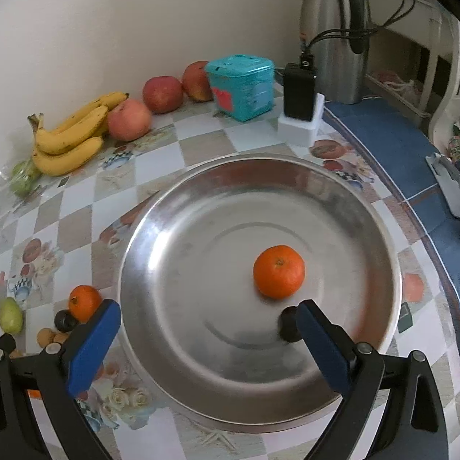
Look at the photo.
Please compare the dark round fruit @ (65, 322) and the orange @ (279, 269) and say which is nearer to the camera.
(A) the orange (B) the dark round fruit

A

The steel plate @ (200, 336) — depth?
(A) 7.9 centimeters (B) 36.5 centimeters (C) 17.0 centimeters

C

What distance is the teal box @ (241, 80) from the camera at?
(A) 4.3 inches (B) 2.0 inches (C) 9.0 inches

C

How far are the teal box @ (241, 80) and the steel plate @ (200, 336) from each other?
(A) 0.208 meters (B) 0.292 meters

B

